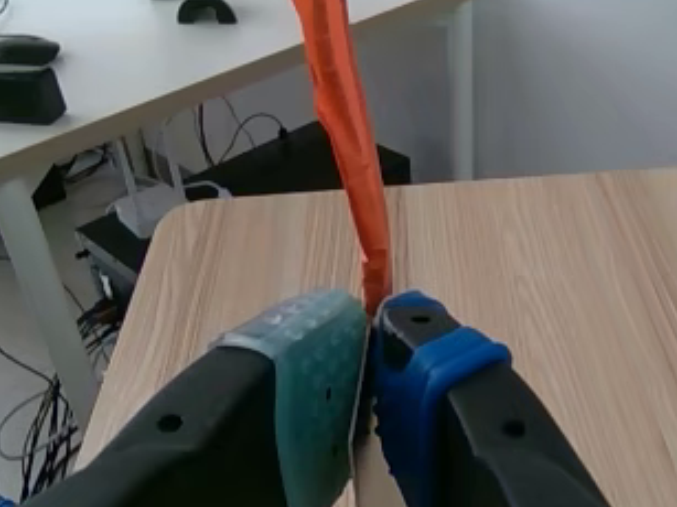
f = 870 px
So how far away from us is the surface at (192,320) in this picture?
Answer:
The camera is 62.2 centimeters from the surface at (192,320).
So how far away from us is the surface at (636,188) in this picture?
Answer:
The camera is 70.3 centimeters from the surface at (636,188).
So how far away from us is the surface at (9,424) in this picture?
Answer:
The camera is 141.8 centimeters from the surface at (9,424).
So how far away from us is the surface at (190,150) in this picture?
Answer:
The camera is 159.3 centimeters from the surface at (190,150).
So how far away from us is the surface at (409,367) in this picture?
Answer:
The camera is 10.3 centimeters from the surface at (409,367).
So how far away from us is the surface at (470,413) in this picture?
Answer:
The camera is 9.0 centimeters from the surface at (470,413).
